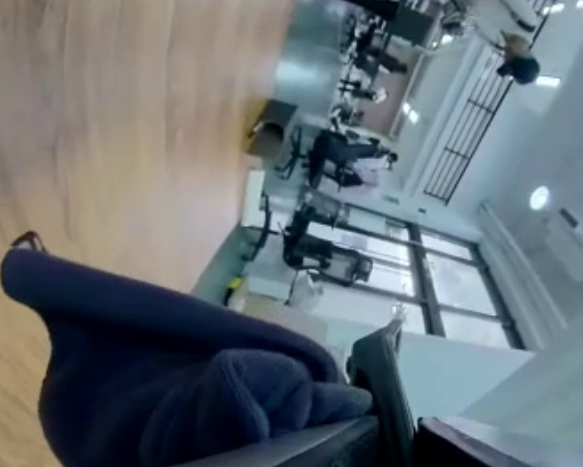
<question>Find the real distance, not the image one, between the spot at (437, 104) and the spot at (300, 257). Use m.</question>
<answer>5.4 metres.</answer>
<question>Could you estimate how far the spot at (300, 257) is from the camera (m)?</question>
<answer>2.5 metres.</answer>
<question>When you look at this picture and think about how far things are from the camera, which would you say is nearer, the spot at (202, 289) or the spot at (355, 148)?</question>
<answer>The spot at (202, 289).</answer>
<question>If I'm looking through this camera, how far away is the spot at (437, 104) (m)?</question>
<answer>5.5 metres.</answer>
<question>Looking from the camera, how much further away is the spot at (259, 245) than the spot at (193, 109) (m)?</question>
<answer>2.5 metres.</answer>
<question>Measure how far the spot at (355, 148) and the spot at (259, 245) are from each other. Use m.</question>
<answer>1.5 metres.</answer>
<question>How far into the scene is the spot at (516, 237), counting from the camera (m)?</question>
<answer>4.9 metres.</answer>
